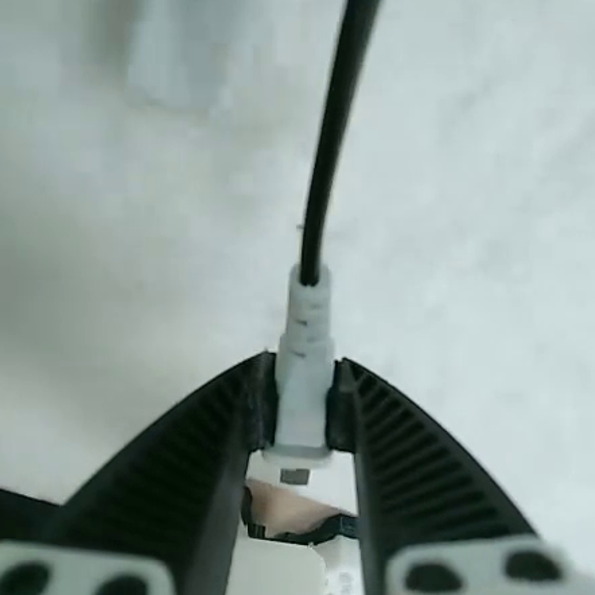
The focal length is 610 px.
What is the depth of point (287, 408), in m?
0.126
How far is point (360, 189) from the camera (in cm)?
16.4
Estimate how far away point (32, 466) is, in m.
0.249
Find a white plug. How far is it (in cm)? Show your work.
Pixel: (304, 361)
Opposite edges: (274, 374), (331, 377)
Size in pixels = √((331 - 274)² + (377 - 374)²) = 57 px
Real size ≈ 1.2 cm
Distance = focal length · real size / size in pixels = 610 · 1.2 / 57 = 12.8 cm
